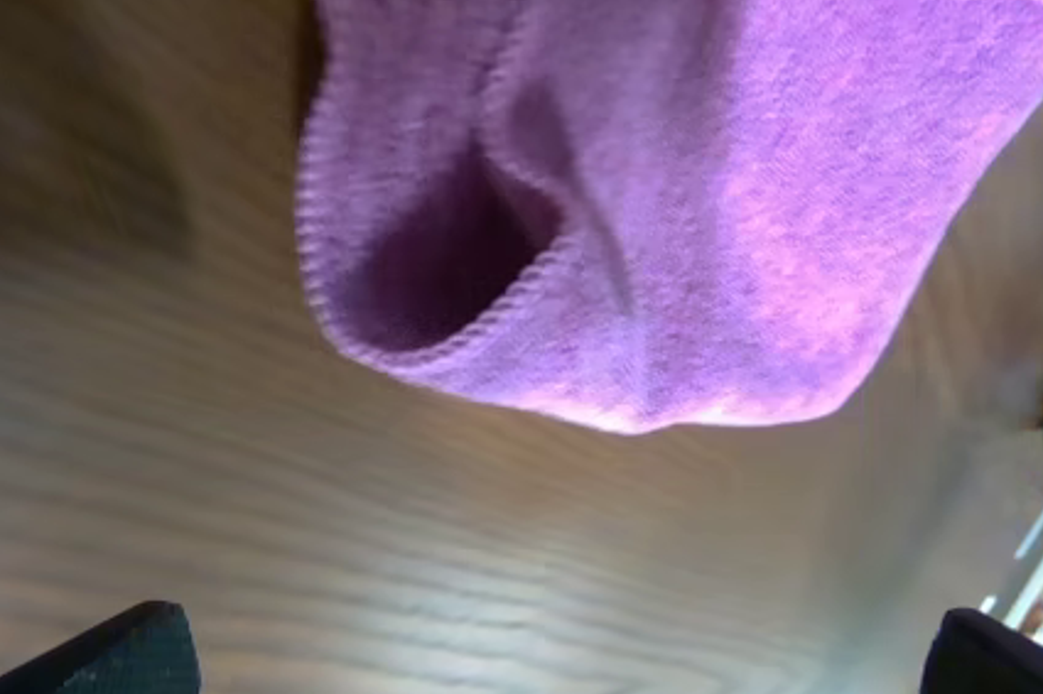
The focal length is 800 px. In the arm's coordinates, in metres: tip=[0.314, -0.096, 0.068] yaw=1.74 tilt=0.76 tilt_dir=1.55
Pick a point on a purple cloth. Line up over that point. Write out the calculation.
Purple cloth: at (661, 126)
Where the gripper would land: (245, 367)
Error right in the image ~ 0.068 m
Error up in the image ~ 0.038 m
Image right, in the arm's axes = (cos(yaw), sin(yaw)) = (cos(1.74), sin(1.74)) = (-0.168, 0.986)
Image up, in the arm's axes = (-sin(yaw), cos(yaw)) = (-0.986, -0.168)
Move = error right * image right + error up * image up = 0.068 * (-0.168, 0.986) + 0.038 * (-0.986, -0.168) = (-0.049, 0.061) m
Target = tip + move = (0.314, -0.096) + (-0.049, 0.061) = (0.265, -0.035) m
Distance to move = sqrt((-0.049)**2 + 0.061**2) = 0.078 m
Lined up before the move (within 0.02 m)? 0.078 >= 0.02, so no
